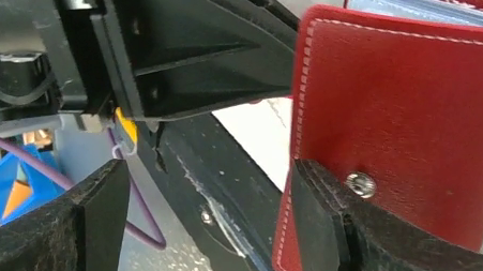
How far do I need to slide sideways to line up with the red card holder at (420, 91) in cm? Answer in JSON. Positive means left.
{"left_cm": -5.8}

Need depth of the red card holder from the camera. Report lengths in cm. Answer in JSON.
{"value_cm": 12.5}

